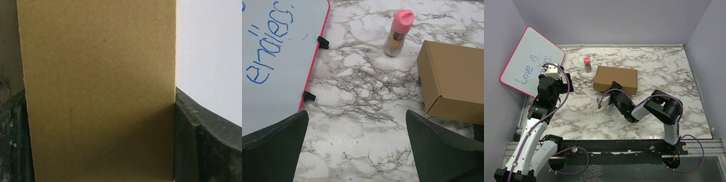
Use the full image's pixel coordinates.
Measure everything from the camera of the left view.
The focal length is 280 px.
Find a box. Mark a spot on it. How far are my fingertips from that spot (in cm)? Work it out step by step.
Where the fingertips would meet: at (104, 88), depth ~ 14.9 cm
Box: at (97, 25), depth ~ 10.1 cm
Forward = object depth - fingertip depth = 10.1 - 14.9 = -4.8 cm
Right of the fingertips ~ -0.1 cm
Down from the fingertips ~ -2.9 cm
Straight-line distance = sqrt(forward**2 + right**2 + down**2) = sqrt((-4.8)**2 + (-0.1)**2 + (-2.9)**2) = 5.6 cm
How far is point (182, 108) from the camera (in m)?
0.10
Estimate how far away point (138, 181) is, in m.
0.12
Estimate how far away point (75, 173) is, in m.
0.11
